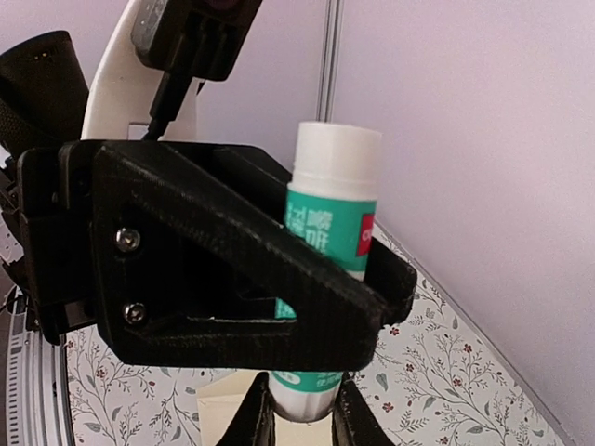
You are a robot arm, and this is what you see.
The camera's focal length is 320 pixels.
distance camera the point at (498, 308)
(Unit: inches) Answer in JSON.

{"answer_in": 19.1}

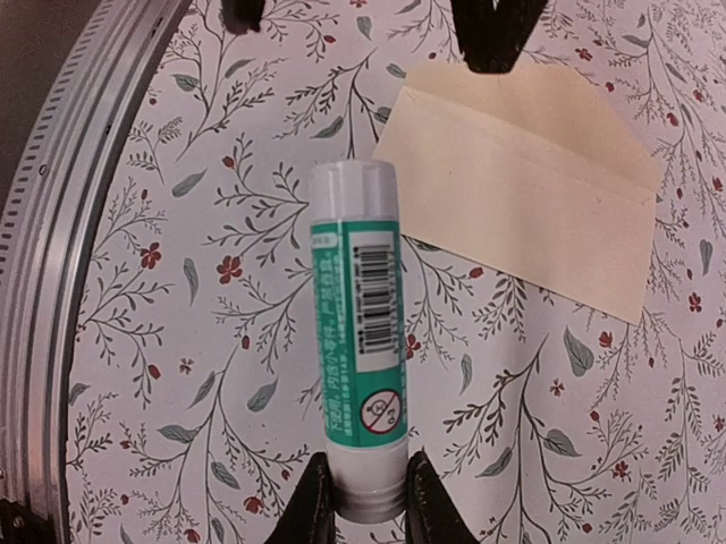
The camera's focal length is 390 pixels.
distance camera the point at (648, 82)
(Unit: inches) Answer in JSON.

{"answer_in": 10.7}

